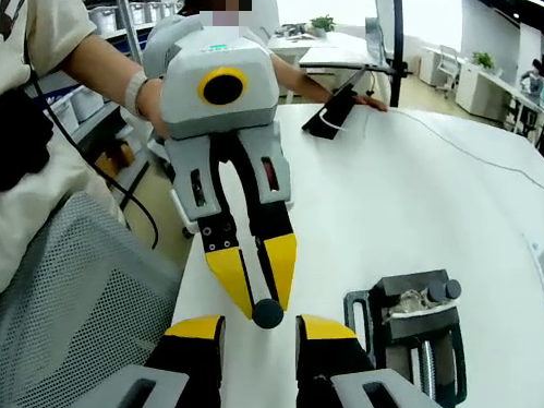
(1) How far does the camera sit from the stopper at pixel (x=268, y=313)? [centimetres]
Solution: 12.3
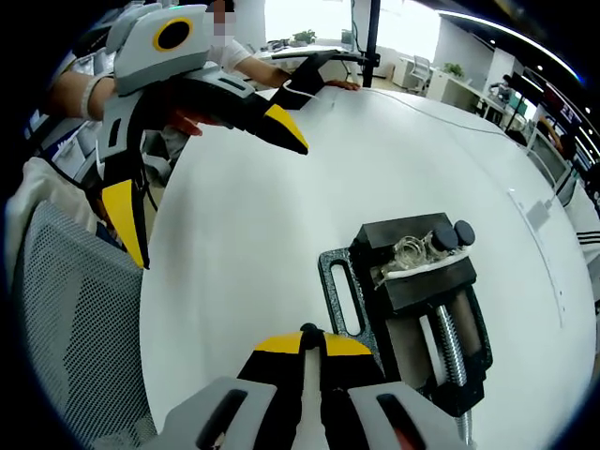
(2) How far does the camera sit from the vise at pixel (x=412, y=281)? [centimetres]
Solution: 10.5
